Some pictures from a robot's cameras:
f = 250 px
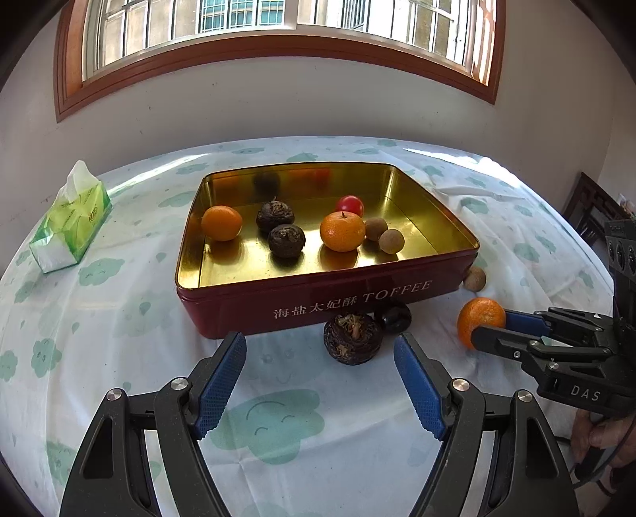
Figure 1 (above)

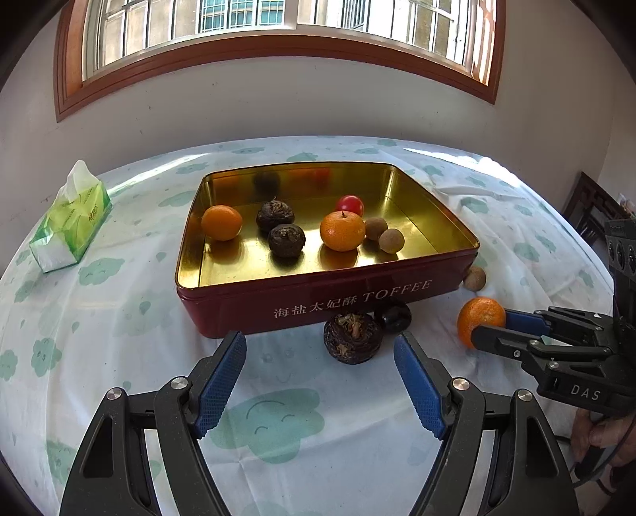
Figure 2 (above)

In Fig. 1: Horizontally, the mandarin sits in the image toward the right.
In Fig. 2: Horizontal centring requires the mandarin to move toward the left.
